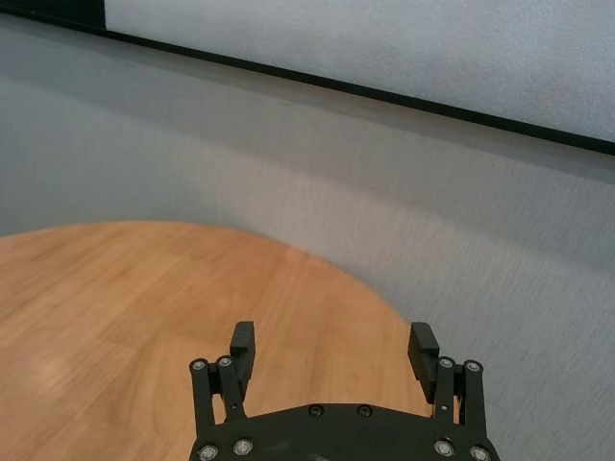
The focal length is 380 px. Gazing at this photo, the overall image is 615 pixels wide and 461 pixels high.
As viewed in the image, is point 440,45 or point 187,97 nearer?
point 440,45

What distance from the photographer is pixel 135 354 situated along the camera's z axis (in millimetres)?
347

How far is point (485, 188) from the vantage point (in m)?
0.439

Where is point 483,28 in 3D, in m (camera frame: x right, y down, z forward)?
(0.174, -0.202, 0.371)

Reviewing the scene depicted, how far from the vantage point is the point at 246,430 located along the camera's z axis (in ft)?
0.343

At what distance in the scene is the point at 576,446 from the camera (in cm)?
49.2

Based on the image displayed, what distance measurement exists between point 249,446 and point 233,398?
2.7cm

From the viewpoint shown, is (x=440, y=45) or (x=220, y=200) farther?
(x=220, y=200)

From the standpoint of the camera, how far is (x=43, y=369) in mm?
317

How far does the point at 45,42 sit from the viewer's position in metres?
0.672

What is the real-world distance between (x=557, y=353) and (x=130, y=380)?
48.3cm

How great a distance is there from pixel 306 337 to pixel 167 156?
0.412 meters

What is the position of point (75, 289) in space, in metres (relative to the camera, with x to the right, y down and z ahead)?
(-0.255, 0.063, 0.414)

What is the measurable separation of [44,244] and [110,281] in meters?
0.123

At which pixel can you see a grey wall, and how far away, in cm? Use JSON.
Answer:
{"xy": [288, 173], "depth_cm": 55.0}

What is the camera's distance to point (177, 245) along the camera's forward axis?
21.03 inches

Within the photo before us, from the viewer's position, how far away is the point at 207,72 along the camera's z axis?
1.812ft

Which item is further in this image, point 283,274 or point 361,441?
point 283,274
